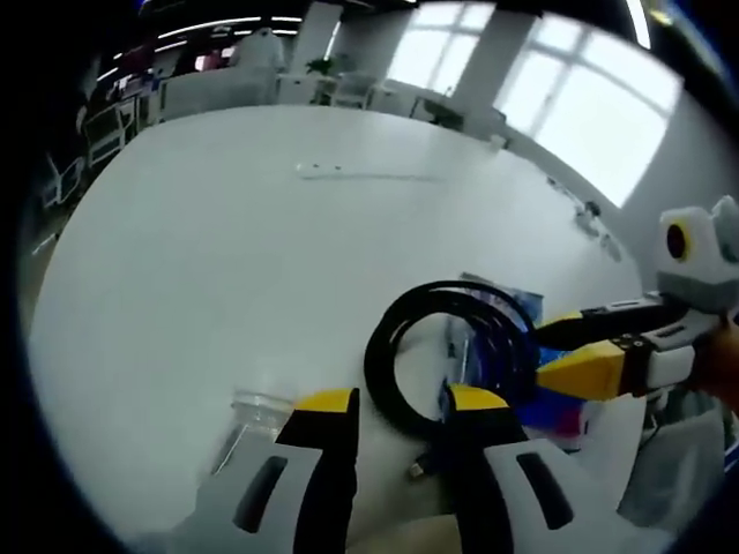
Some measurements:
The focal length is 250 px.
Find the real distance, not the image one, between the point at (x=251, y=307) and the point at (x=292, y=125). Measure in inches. 19.6 inches
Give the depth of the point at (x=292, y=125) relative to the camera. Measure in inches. 17.5 inches
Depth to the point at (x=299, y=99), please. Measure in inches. 82.9 inches
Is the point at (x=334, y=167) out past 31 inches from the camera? no
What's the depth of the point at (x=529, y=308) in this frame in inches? 8.7 inches
